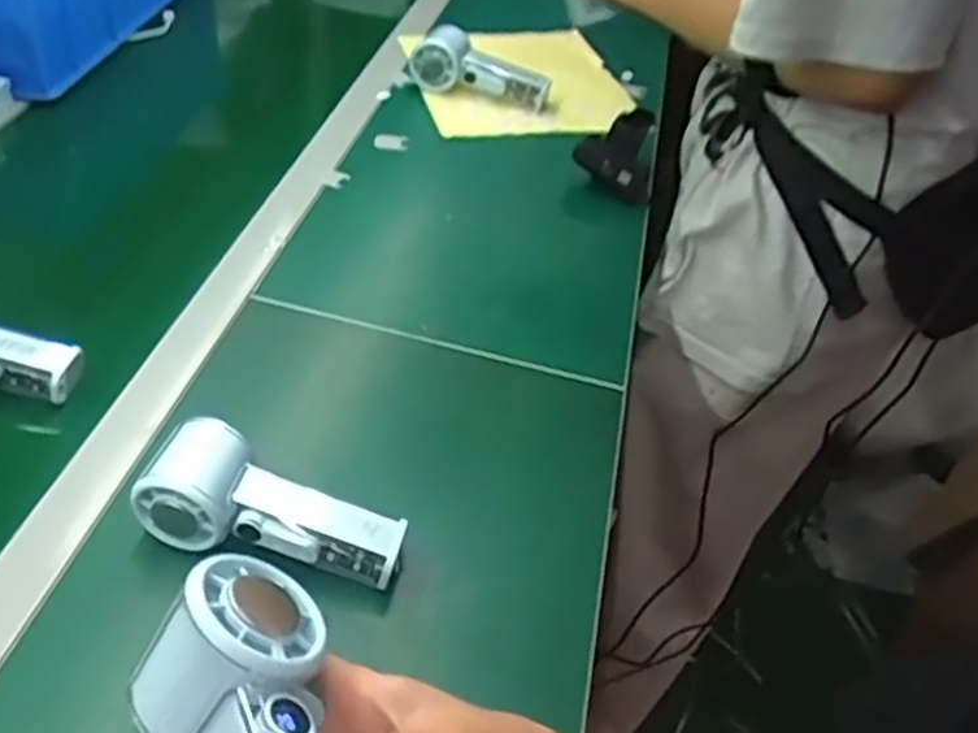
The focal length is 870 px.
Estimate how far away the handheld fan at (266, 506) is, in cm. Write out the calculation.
Edge pixels: (153, 459), (388, 588)
Actual size ≈ 15.6 cm
Size in pixels = sqrt((388 - 153)^2 + (588 - 459)^2) = 268 px
Distance from the camera = focal length * actual size / size in pixels = 870 * 15.6 / 268 = 50.6 cm
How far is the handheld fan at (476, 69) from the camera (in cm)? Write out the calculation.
Edge pixels: (408, 55), (551, 83)
Actual size ≈ 15.9 cm
Size in pixels = sqrt((551 - 408)^2 + (83 - 55)^2) = 146 px
Distance from the camera = focal length * actual size / size in pixels = 870 * 15.9 / 146 = 94.7 cm
